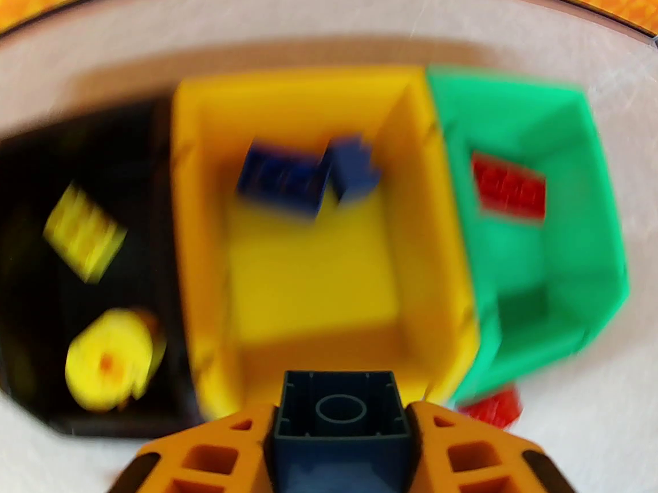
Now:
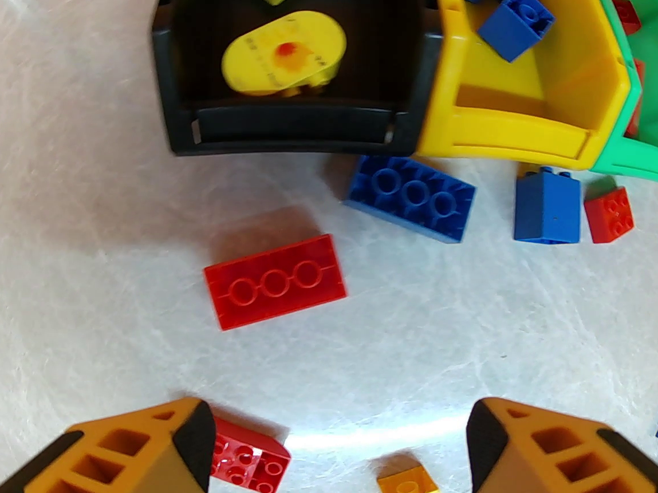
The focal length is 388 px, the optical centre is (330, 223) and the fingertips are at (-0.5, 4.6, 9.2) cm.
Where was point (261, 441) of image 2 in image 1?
out of view
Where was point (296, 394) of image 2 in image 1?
out of view
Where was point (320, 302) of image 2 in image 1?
out of view
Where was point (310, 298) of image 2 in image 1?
out of view
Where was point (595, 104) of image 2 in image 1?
[438, 361]
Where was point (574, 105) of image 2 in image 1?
[422, 342]
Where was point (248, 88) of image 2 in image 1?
[91, 396]
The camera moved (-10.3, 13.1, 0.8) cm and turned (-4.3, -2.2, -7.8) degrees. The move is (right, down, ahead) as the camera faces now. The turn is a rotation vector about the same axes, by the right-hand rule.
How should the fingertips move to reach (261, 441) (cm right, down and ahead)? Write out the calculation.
In image 1: out of view, so can't triangulate
Depth ≈ 18.4 cm
Right of the camera ≈ -3.8 cm
Down from the camera ≈ 12.0 cm
From the fingertips = (right, down, depth) - fingertips = (-3.8, 12.0, 18.4) - (-0.5, 4.6, 9.2) = (-3.3, 7.4, 9.2) cm
Between the fingers? no
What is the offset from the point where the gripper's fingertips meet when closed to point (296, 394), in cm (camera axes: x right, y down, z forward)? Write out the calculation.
In image 1: out of view, so can't triangulate
Depth ≈ 19.9 cm
Right of the camera ≈ -1.9 cm
Down from the camera ≈ 9.5 cm
From the fingertips = (right, down, depth) - fingertips = (-1.9, 9.5, 19.9) - (-0.5, 4.6, 9.2) = (-1.4, 4.9, 10.7) cm
Between the fingers? no
